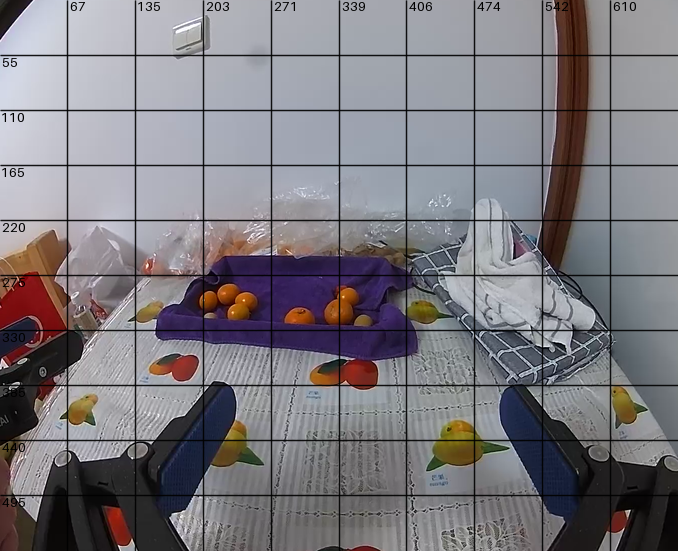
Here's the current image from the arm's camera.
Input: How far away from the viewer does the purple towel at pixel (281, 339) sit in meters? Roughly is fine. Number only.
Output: 0.41
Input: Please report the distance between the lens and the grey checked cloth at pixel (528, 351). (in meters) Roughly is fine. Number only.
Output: 0.33
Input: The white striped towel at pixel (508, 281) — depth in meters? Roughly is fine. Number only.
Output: 0.39
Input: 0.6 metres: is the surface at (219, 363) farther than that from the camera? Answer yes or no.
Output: no
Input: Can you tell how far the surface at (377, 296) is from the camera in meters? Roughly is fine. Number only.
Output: 0.48
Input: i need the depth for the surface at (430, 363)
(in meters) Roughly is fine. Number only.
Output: 0.37
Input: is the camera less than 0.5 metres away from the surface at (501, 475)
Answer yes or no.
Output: yes
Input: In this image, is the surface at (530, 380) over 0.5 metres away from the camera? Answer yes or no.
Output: no
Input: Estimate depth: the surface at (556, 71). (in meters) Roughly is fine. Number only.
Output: 0.44
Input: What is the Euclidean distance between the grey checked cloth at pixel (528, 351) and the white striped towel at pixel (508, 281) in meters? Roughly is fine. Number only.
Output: 0.10
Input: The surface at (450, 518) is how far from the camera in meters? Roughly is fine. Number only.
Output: 0.19
